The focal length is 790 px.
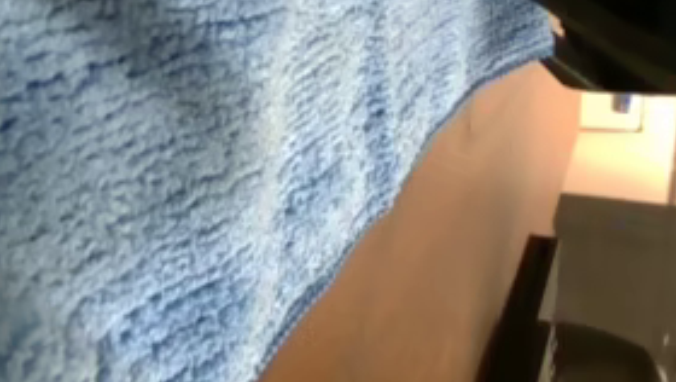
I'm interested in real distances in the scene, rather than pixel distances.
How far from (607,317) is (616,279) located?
17.1 cm

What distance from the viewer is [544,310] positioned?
525mm

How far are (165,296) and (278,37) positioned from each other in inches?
1.94

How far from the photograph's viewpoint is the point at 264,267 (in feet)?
0.465

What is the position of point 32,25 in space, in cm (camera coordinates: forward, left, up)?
(8.6, 3.4, 1.9)

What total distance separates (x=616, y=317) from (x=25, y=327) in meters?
3.559

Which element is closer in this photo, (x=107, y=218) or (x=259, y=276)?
(x=107, y=218)

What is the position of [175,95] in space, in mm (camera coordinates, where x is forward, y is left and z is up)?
(111, 23, 14)

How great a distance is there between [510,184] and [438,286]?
6.69 inches

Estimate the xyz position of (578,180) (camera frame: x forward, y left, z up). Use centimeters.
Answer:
(343.3, -104.2, 4.9)

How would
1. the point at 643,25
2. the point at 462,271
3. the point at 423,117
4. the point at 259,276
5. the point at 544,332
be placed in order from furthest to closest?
1. the point at 544,332
2. the point at 462,271
3. the point at 643,25
4. the point at 423,117
5. the point at 259,276

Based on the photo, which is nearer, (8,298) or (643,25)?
(8,298)

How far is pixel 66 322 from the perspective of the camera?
9.6cm

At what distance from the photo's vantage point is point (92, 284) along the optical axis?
101mm

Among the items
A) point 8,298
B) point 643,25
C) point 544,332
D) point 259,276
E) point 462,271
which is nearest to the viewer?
point 8,298

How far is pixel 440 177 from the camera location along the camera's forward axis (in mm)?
295

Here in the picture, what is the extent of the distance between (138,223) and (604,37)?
0.218m

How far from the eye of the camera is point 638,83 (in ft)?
1.026

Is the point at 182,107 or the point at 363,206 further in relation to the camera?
the point at 363,206

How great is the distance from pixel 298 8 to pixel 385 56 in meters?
0.055

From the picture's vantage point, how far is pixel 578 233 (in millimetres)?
3431

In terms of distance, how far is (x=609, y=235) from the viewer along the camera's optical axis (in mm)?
3395

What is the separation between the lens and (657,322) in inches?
131.61
